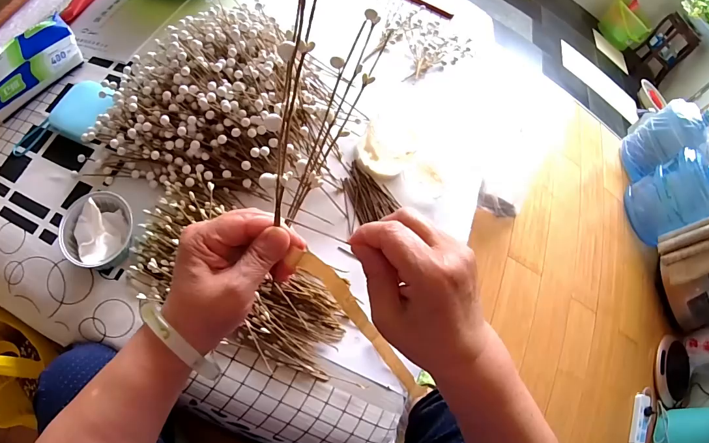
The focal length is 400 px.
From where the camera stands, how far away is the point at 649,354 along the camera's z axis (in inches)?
43.39

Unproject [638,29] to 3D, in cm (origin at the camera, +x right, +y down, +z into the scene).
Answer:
(184.7, -129.4, 185.9)

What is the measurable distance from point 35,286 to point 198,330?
253mm

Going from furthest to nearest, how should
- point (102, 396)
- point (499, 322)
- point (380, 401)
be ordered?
point (499, 322)
point (380, 401)
point (102, 396)

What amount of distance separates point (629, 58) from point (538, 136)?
1.870 m

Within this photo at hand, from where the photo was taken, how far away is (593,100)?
1585 mm

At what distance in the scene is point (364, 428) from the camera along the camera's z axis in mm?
377

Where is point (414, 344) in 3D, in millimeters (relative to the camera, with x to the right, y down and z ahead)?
(41, 81, 255)

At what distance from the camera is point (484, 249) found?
999mm

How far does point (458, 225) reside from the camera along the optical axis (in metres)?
0.513

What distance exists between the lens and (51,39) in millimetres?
371

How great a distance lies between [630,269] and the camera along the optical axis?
1.198m

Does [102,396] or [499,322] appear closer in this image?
[102,396]

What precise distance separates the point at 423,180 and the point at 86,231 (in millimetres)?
405

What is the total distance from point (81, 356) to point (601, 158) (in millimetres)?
1698

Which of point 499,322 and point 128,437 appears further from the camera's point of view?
point 499,322

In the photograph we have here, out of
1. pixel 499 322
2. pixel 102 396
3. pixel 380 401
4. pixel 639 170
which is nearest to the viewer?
pixel 102 396

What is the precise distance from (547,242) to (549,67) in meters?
0.936

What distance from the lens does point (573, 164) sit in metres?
1.271

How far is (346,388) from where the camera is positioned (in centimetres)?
38.2

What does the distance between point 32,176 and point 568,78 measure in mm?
1930

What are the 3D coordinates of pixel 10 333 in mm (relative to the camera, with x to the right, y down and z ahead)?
(-632, 187, 512)
